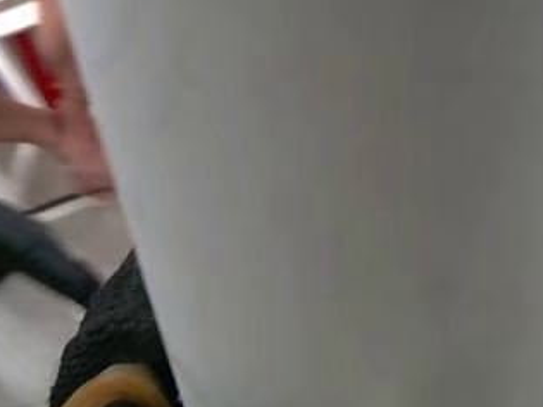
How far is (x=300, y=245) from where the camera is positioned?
6.2cm

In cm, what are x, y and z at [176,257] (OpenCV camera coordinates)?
(-0.9, 0.5, 7.1)

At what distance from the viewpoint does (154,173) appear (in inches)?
2.59

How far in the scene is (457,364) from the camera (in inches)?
2.58

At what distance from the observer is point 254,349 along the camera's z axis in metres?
0.07

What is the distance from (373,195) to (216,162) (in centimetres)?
1.4

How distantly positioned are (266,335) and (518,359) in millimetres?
24

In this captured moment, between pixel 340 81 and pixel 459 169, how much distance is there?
12 millimetres

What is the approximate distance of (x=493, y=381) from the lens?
67mm

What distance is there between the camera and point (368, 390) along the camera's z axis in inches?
2.72

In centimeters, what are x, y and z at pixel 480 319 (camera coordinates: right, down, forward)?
(1.9, 1.0, 6.3)

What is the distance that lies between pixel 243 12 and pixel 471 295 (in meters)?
0.03

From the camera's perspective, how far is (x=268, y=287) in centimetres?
6.6

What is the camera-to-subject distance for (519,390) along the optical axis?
0.221ft

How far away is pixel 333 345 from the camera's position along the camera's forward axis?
67 mm

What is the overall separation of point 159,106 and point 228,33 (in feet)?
0.04

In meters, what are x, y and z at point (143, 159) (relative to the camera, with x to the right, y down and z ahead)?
(-0.012, -0.004, 0.066)
